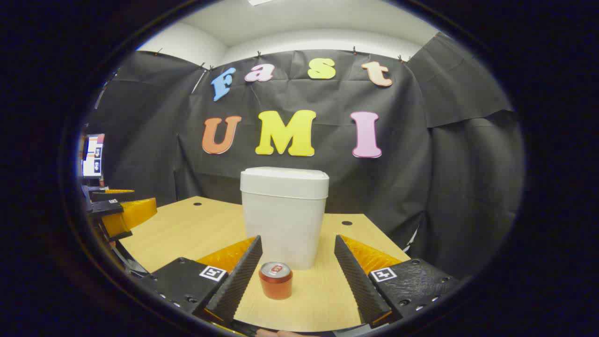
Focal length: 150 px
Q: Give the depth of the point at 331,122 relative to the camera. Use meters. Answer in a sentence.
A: The point at 331,122 sits 0.794m from the camera.
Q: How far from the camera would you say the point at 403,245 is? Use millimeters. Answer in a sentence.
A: The distance between the lens and the point at 403,245 is 724mm.
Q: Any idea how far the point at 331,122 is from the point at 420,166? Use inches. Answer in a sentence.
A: The vector from the point at 331,122 to the point at 420,166 has a length of 24.4in.
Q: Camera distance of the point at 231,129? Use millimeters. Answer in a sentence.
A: The range from the camera to the point at 231,129 is 879mm.
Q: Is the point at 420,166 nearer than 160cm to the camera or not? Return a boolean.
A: true
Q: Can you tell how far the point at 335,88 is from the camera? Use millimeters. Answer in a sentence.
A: In this image, the depth of the point at 335,88 is roughly 783mm.
